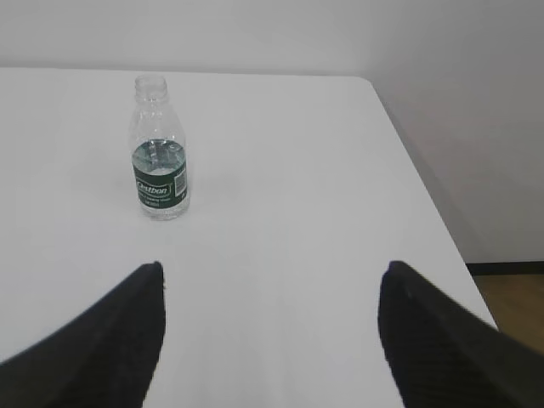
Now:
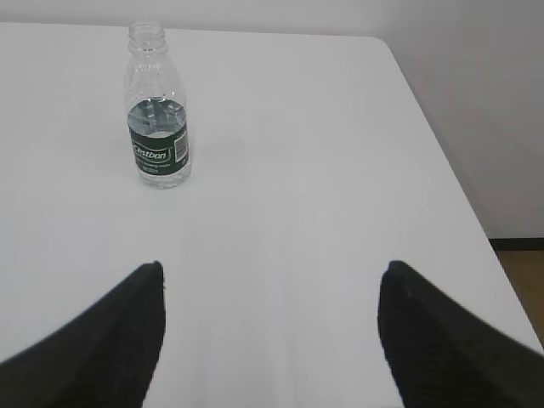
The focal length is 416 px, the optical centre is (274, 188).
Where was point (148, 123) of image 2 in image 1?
[150, 162]
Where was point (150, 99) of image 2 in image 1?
[152, 141]
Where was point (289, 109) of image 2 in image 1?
[280, 145]
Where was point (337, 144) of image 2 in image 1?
[324, 177]
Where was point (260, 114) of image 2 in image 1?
[253, 150]
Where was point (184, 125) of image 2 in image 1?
[183, 163]
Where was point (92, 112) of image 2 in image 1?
[98, 151]
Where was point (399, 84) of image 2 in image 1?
[382, 120]
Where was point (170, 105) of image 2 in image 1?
[171, 146]
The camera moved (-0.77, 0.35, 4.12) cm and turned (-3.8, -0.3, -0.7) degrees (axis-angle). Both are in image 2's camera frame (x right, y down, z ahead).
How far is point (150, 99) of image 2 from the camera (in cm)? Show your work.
Same point in image 1: (152, 141)
Lens distortion: small
Corrected for the turn = (152, 141) rotated by (3.8, 0.3, 0.7) degrees = (154, 111)
Disparity in y = 111 - 99 = 12 px
Pixels from centre = 111 - 188 = -77 px
Depth = (focal length * move down - pixels from centre * move ahead) / disparity = (416 * 0.35 - (-77) * 4.12) / 12 = (145.6 - (-317.24)) / 12 = 462.84 / 12 = 38.6 cm
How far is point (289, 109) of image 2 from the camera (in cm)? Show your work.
Same point in image 1: (280, 145)
Lens distortion: small
Corrected for the turn = (280, 145) rotated by (3.8, 0.3, 0.7) degrees = (283, 117)
Disparity in y = 117 - 109 = 8 px, too small to triangulate
Depth by eye ≈ 55.8 cm
